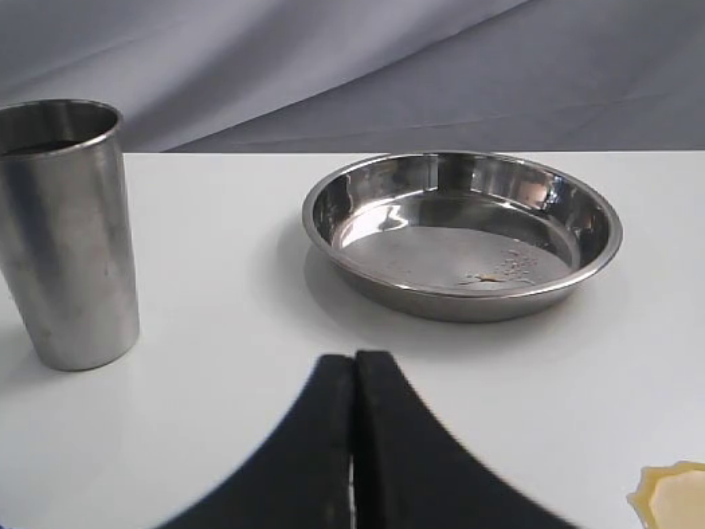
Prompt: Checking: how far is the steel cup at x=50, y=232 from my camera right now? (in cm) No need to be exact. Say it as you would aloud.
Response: thirty-three centimetres

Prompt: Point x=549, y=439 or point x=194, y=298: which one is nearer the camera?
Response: point x=549, y=439

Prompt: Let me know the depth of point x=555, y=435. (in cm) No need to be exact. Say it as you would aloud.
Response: thirty-five centimetres

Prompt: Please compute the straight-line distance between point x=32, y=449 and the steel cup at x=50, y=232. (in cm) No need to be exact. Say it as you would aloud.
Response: twelve centimetres

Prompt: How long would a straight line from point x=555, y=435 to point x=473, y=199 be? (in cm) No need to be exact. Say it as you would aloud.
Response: twenty-five centimetres

